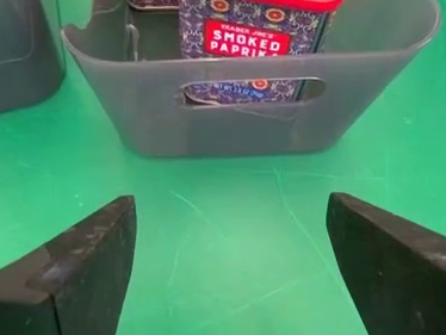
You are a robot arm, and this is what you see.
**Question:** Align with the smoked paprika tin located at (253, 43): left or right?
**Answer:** Right

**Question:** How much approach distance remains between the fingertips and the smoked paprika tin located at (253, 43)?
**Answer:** 0.087 m

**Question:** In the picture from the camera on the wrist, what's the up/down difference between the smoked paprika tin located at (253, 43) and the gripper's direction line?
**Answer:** Up 0.039 m

